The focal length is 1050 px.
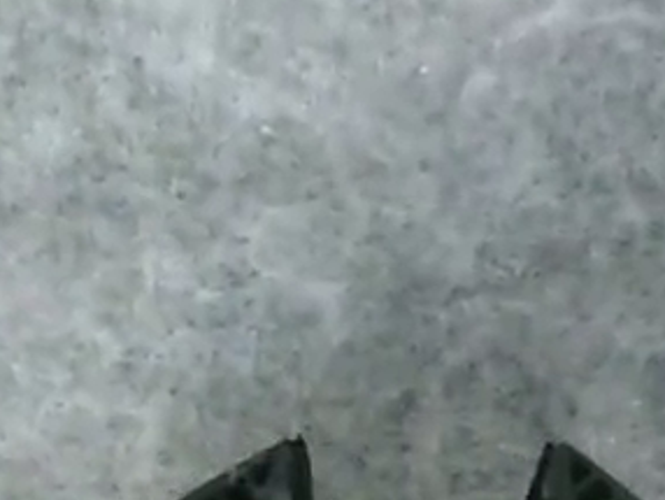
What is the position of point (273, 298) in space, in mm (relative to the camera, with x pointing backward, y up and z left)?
(-131, -6, 7)

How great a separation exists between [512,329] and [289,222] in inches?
1.26

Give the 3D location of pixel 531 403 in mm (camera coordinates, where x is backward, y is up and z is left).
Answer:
(-136, -20, -26)

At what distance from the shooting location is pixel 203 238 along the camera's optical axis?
130mm

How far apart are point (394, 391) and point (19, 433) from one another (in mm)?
46

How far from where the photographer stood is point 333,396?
13.2 centimetres

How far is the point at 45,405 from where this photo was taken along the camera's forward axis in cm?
12.9

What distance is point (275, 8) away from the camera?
131 mm

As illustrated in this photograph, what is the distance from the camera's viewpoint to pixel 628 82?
13.7 centimetres

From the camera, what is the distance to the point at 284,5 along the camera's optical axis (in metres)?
0.13

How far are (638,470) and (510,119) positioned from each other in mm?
49

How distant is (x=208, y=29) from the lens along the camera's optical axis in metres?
0.13

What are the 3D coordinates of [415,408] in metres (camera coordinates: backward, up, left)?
(-0.134, -0.020, -0.011)

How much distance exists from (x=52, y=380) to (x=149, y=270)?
0.70 inches

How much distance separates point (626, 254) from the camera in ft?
0.45

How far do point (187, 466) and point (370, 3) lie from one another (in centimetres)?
6.2

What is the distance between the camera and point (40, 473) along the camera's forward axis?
0.423ft
